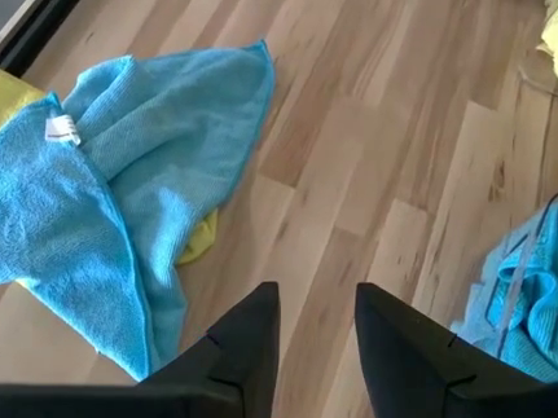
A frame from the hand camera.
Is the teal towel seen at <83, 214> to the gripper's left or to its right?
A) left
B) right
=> A
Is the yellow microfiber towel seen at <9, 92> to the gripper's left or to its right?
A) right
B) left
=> B
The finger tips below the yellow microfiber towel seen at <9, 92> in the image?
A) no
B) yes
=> B
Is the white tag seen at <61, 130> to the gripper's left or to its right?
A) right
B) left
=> B
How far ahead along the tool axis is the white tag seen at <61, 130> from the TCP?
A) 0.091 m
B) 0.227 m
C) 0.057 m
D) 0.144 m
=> B
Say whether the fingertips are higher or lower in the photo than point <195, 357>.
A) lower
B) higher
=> B
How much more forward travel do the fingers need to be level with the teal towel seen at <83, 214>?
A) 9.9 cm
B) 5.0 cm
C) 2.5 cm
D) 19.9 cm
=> D
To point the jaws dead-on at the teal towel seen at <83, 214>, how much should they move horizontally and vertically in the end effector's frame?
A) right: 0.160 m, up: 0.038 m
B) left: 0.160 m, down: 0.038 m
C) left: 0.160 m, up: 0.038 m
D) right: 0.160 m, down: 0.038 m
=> B
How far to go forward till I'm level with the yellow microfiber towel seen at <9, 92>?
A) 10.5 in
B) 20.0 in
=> A
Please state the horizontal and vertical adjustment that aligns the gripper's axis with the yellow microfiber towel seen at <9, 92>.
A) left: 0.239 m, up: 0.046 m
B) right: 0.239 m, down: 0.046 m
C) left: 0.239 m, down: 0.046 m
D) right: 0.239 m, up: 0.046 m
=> A
